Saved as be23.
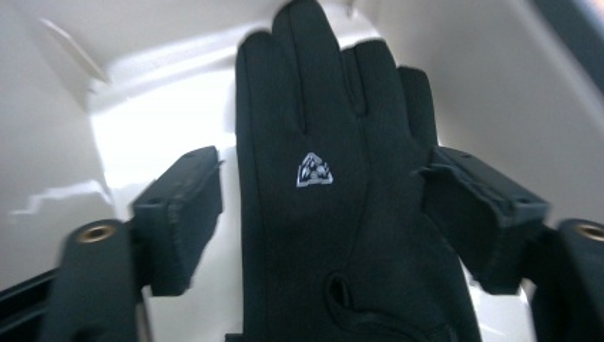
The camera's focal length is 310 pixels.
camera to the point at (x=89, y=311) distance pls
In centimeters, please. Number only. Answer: 5.2
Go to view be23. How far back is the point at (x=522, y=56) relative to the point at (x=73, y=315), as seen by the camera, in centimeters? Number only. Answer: 16.2
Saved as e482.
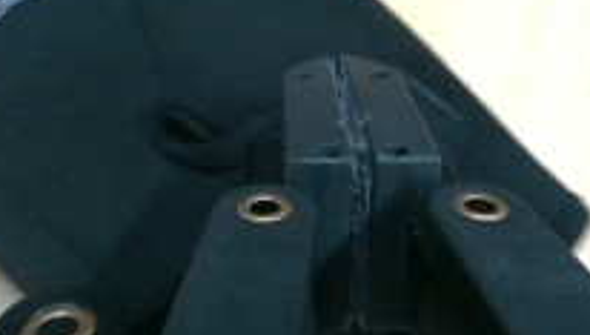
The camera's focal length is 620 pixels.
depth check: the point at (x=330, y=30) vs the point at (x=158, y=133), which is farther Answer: point at (x=330, y=30)
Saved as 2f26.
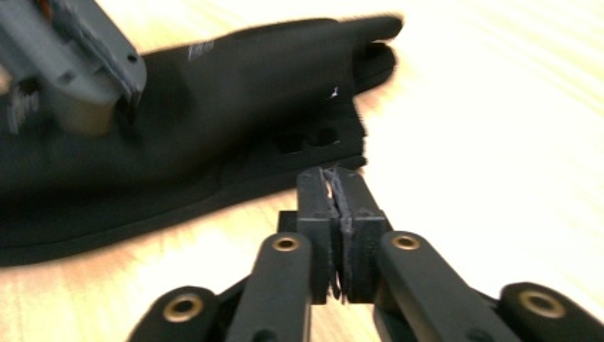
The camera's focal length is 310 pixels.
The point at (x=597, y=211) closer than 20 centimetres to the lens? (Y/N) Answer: Y
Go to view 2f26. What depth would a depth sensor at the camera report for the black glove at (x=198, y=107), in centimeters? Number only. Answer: 13.9
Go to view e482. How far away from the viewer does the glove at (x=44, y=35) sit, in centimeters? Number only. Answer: 14.9
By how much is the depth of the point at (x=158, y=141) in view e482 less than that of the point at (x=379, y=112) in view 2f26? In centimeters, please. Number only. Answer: 2.7
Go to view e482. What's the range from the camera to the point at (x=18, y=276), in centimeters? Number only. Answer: 10.8
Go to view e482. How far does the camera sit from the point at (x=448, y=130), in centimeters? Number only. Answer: 17.3
